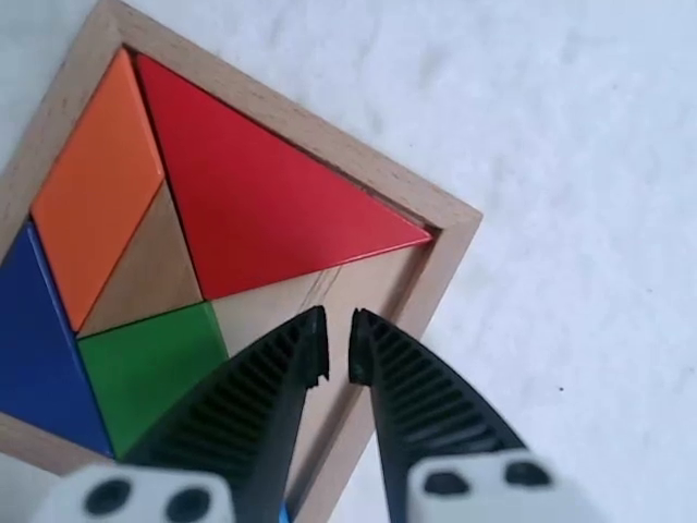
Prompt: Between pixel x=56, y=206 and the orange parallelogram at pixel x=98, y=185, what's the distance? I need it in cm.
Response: 1.3cm.

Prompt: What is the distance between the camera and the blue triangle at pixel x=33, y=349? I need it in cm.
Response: 13.9cm.

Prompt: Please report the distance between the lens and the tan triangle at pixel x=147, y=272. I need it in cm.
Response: 14.2cm.

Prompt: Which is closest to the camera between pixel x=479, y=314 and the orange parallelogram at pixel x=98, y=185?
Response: The orange parallelogram at pixel x=98, y=185.

